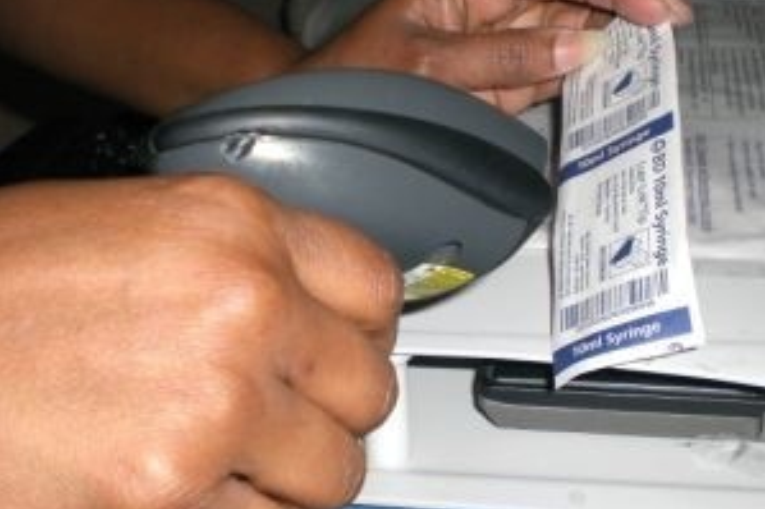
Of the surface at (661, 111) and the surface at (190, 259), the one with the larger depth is the surface at (661, 111).
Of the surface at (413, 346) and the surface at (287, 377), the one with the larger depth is the surface at (413, 346).
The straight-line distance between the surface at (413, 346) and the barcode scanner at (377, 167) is 0.065 m.
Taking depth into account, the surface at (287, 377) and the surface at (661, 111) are 0.167 m apart.
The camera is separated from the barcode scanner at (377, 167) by 0.488 m.
